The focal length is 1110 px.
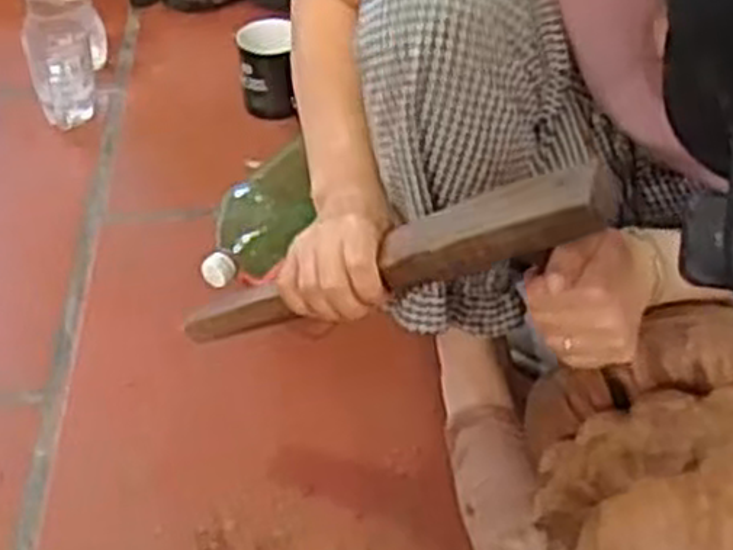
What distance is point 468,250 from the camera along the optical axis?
2.329 feet

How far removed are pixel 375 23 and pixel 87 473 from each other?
1.532 feet

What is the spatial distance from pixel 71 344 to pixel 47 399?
0.07 m

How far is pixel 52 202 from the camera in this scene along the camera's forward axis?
1.24 metres

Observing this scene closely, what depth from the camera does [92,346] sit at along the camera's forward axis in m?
1.05

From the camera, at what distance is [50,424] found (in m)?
0.99

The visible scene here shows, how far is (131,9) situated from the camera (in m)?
1.54

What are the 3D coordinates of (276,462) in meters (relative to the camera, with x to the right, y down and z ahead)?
(-0.076, 0.158, 0.944)

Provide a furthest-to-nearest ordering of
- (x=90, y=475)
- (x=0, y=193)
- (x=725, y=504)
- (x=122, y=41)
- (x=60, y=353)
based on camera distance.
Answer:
(x=122, y=41), (x=0, y=193), (x=60, y=353), (x=90, y=475), (x=725, y=504)

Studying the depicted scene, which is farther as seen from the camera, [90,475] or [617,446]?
[90,475]

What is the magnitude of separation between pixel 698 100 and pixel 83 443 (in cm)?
64.3

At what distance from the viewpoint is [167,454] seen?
95.3 cm

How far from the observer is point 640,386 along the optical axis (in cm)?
77.9

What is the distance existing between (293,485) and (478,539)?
15.8 cm

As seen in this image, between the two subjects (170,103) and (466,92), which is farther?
(170,103)

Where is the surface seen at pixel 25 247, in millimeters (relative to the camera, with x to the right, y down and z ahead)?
(-368, -30, 1181)

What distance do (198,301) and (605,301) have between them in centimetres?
49.2

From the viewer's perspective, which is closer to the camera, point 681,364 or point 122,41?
point 681,364

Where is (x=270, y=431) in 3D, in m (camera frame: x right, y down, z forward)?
(-0.083, 0.134, 0.958)

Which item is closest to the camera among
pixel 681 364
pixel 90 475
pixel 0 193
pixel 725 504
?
pixel 725 504

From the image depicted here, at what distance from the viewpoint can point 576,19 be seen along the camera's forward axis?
761mm

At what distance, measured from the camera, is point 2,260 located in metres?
1.17

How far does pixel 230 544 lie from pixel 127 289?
0.32 metres
